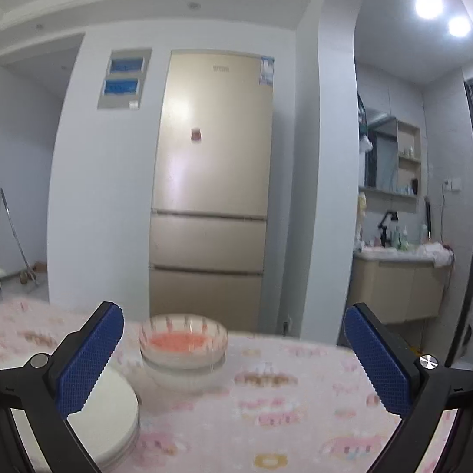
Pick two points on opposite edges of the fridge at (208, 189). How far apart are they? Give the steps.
Actual size ≈ 50.0 cm
Edge pixels: (154, 185), (267, 194)
Apparent size = sqrt((267 - 154)^2 + (194 - 185)^2) = 113 px
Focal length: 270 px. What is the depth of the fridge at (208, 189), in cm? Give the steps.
Depth = focal length * actual size / apparent size = 270 * 50.0 / 113 = 119.5 cm
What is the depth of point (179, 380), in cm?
27.7
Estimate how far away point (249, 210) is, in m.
1.154
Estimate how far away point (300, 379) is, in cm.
36.7
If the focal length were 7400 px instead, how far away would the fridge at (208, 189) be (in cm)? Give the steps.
Depth = focal length * actual size / apparent size = 7400 * 50.0 / 113 = 3274.3 cm
